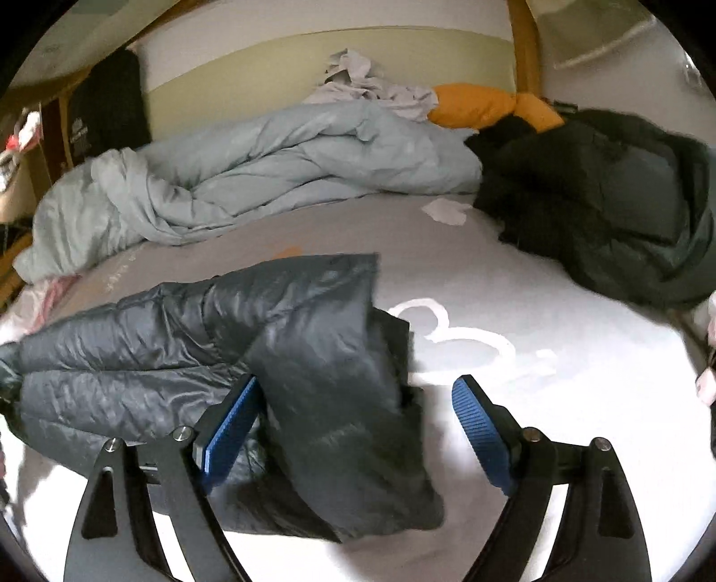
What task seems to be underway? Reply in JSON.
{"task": "folding a garment on a bed"}

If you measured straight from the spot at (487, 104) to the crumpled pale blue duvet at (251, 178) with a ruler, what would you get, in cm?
70.0 cm.

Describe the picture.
A gripper with two blue-padded fingers is over a bed where a dark puffy garment lies partly folded, with a crumpled duvet, an orange item and another dark bundle further back.

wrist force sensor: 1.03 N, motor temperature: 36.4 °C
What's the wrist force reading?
The wrist force sensor reads 1.03 N.

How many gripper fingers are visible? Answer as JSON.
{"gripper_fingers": 2}

